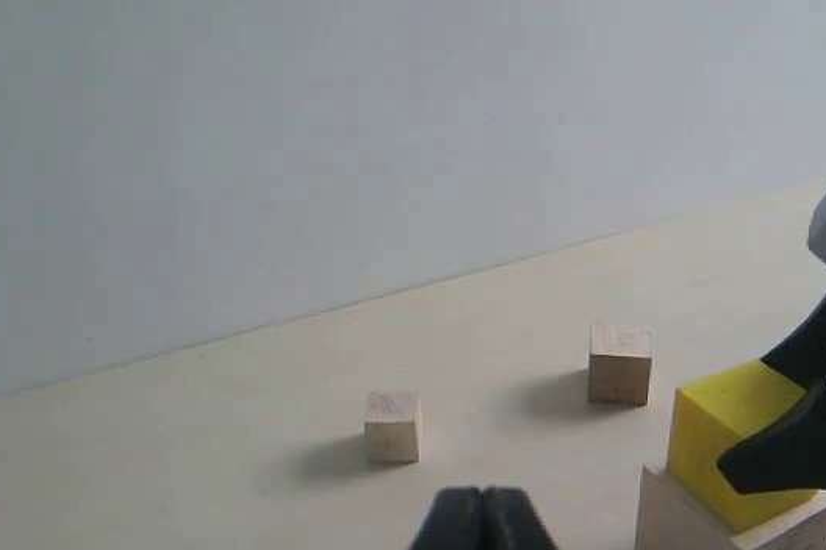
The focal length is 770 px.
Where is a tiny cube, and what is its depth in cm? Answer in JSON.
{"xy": [620, 347], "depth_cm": 62.7}
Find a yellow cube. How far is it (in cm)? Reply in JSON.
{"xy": [725, 407], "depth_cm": 41.4}
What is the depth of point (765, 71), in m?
0.89
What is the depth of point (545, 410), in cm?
63.9
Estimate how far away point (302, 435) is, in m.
0.62
